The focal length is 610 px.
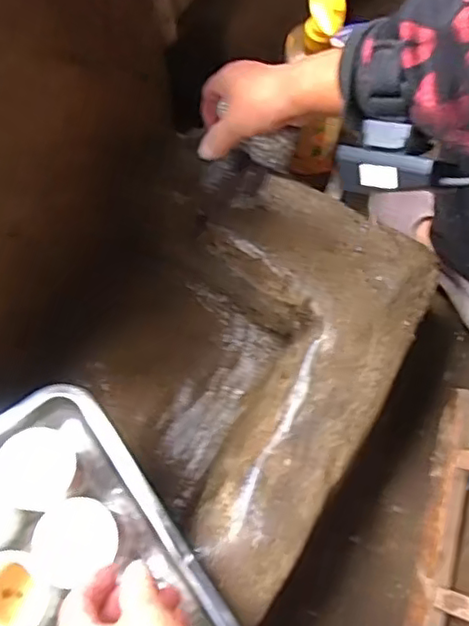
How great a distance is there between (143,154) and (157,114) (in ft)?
0.15

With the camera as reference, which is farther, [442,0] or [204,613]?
[204,613]

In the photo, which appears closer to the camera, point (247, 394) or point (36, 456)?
point (36, 456)

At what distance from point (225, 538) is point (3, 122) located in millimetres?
399

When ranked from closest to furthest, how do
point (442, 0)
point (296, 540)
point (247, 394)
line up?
point (442, 0) < point (296, 540) < point (247, 394)

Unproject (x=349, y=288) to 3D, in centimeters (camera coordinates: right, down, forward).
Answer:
(11.4, -2.6, 62.0)

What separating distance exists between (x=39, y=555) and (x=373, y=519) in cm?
37.5

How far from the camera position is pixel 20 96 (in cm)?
43.5

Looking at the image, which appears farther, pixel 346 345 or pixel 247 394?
pixel 247 394

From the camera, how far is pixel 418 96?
345mm

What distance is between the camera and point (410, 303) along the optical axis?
617mm

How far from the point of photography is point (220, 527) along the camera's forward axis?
0.57 meters

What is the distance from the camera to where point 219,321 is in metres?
0.74

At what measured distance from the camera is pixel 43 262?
60.3cm

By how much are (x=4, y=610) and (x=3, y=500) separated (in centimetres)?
9.2

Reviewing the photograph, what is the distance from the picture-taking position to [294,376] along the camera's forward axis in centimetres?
60.6

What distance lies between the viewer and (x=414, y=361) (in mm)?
760

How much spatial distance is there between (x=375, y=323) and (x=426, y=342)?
18.6cm

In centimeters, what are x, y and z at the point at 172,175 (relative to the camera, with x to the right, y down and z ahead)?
(-6.9, -15.3, 66.6)

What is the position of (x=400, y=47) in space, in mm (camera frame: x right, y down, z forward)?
(94, -152, 343)

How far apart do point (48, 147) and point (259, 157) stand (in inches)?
7.08

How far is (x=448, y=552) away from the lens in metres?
0.66

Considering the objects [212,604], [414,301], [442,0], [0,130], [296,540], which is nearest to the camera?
[442,0]
